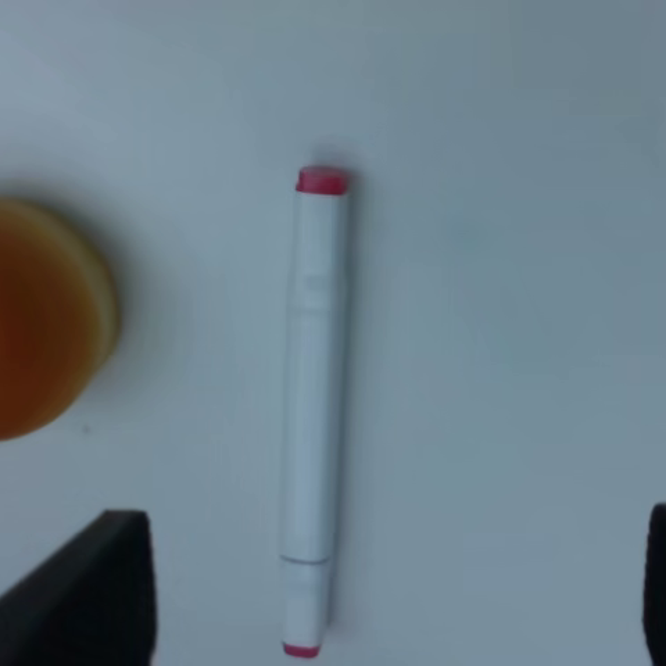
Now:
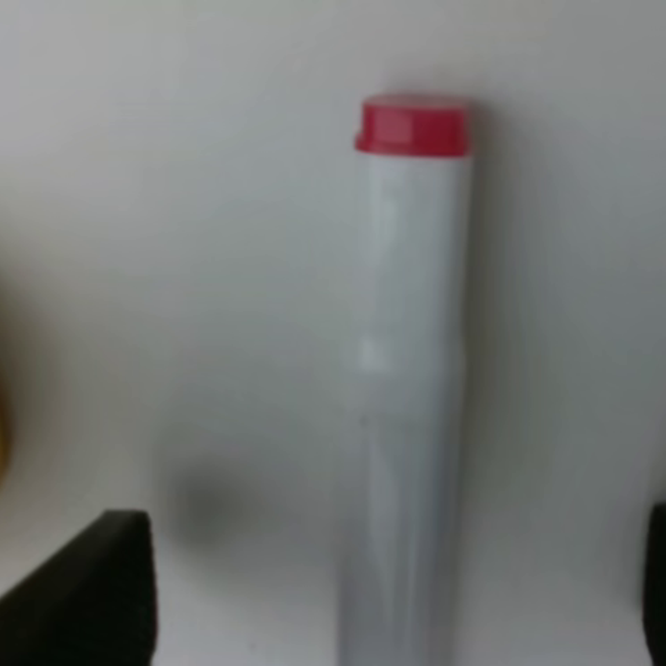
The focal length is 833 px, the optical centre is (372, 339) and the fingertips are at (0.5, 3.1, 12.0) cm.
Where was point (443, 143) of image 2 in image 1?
[333, 189]
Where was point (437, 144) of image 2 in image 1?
[330, 189]
